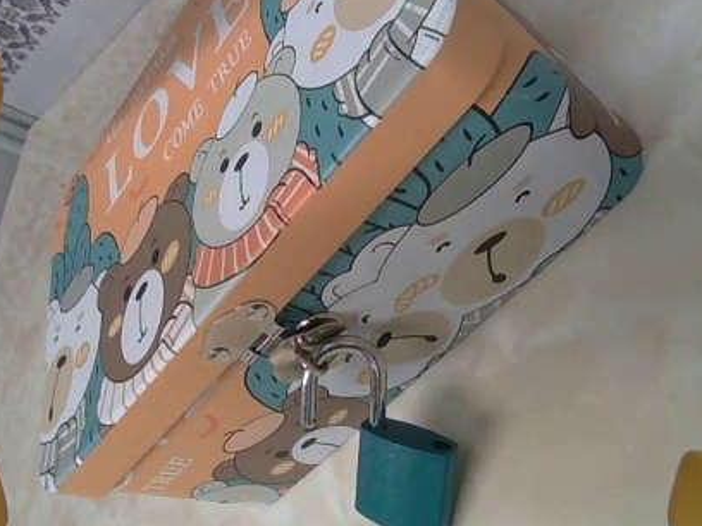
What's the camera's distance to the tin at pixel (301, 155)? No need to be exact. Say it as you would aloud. one hundred thirty-seven millimetres
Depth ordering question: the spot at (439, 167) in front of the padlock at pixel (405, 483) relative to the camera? yes
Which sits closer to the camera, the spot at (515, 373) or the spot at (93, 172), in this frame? the spot at (515, 373)
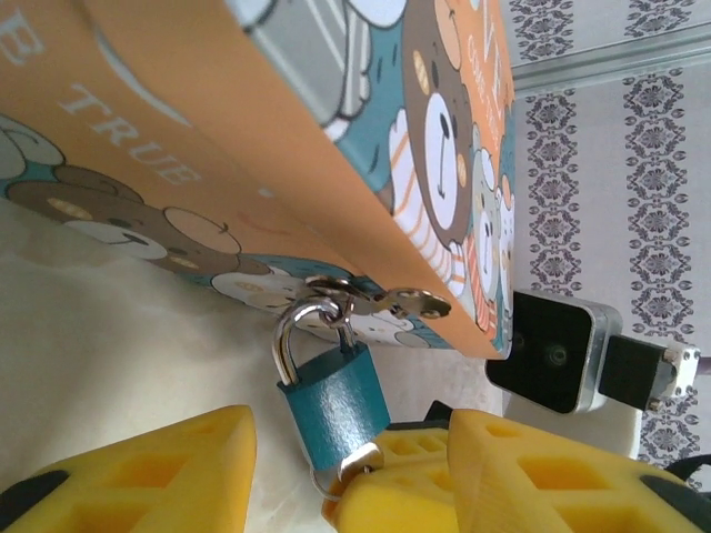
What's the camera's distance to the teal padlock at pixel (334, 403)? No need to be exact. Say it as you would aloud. one hundred nine millimetres
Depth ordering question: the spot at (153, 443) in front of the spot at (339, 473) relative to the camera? yes
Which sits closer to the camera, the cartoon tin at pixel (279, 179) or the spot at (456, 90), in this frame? the cartoon tin at pixel (279, 179)
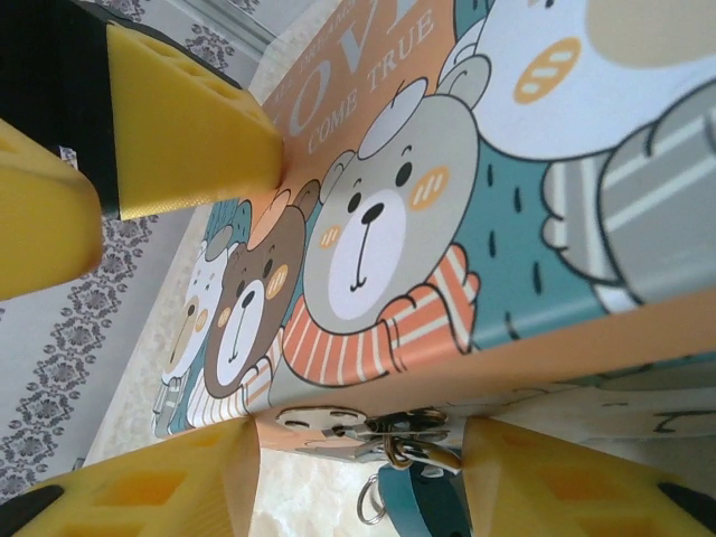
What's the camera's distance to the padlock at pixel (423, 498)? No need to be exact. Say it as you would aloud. one hundred twelve millimetres
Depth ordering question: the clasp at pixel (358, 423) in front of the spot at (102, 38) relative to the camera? yes
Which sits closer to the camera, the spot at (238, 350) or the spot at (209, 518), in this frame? the spot at (209, 518)
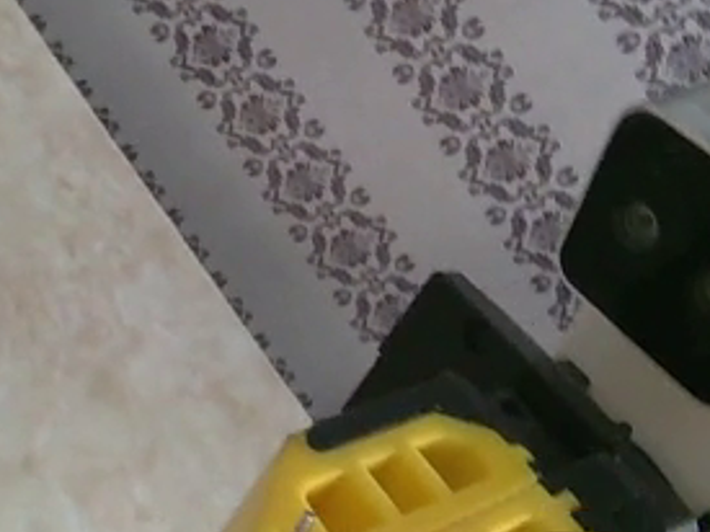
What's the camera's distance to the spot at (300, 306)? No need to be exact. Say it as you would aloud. seven hundred seventy-nine millimetres
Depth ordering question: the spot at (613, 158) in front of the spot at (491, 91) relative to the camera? yes
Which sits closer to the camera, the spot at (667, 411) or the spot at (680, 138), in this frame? the spot at (680, 138)
